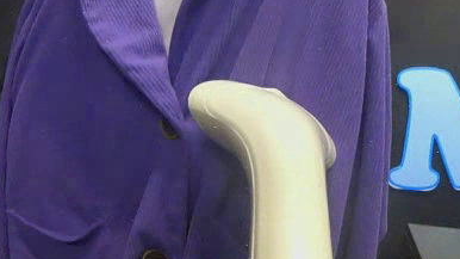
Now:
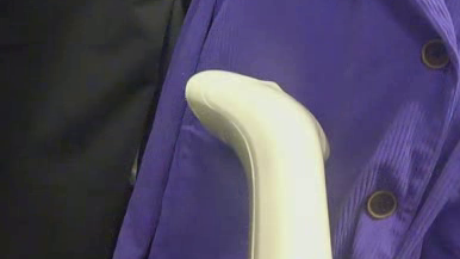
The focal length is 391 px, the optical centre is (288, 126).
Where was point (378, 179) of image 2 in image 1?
[142, 242]
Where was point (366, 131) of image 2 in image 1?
[132, 199]
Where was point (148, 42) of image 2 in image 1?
hidden
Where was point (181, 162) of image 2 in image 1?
[13, 239]
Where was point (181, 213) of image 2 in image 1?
out of view
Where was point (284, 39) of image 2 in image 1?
[59, 127]
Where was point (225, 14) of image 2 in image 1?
[17, 117]
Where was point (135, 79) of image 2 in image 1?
hidden
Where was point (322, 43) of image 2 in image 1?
[84, 126]
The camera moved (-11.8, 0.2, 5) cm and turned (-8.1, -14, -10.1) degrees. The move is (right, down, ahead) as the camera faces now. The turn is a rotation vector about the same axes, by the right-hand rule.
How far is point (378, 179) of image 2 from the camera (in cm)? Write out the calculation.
Match in image 1: (142, 242)
Lens distortion: too large to triangulate
Depth by eye ≈ 27.0 cm
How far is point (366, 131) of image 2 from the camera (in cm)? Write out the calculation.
Match in image 1: (132, 199)
Lens distortion: too large to triangulate
Depth by eye ≈ 28.4 cm
